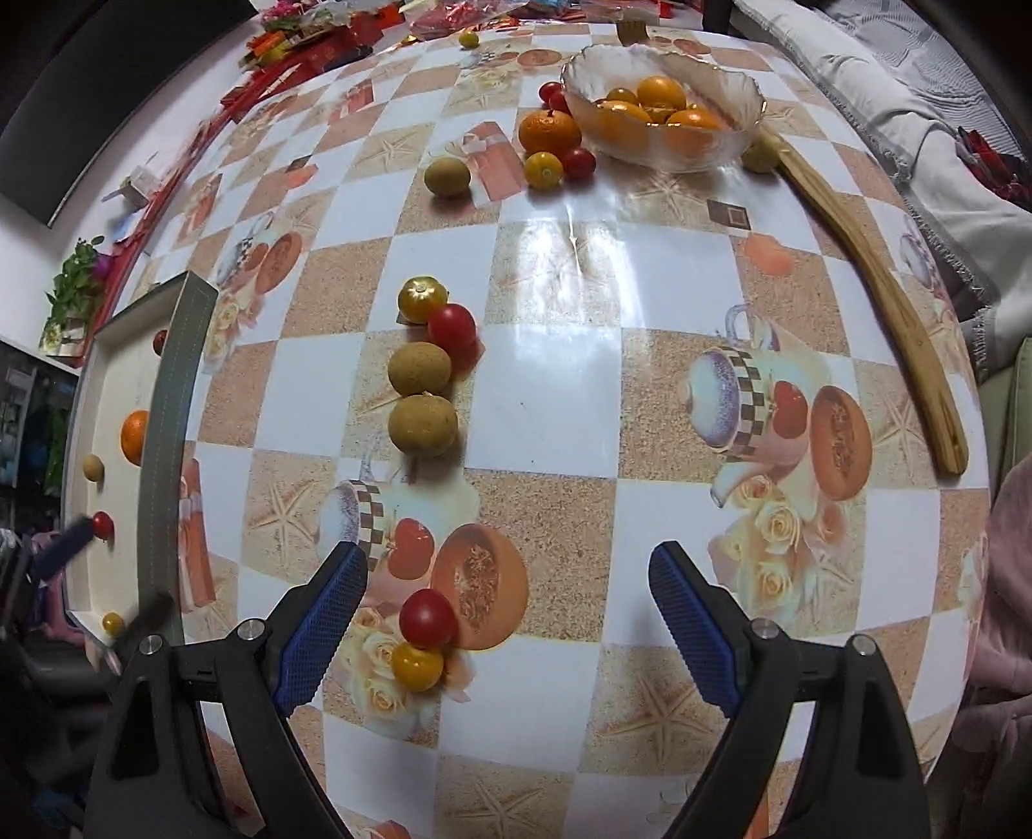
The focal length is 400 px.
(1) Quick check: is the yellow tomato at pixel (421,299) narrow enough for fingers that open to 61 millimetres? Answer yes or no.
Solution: Yes
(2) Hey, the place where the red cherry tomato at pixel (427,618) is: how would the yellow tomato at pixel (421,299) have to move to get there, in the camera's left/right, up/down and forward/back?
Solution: Right: 9 millimetres, then down: 131 millimetres, then back: 30 millimetres
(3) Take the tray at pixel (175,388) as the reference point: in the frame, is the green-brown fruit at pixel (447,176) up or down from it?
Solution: Up
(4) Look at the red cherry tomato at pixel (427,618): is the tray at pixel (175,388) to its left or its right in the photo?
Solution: Left
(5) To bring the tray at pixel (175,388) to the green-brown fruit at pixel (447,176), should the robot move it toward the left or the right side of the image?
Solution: Right
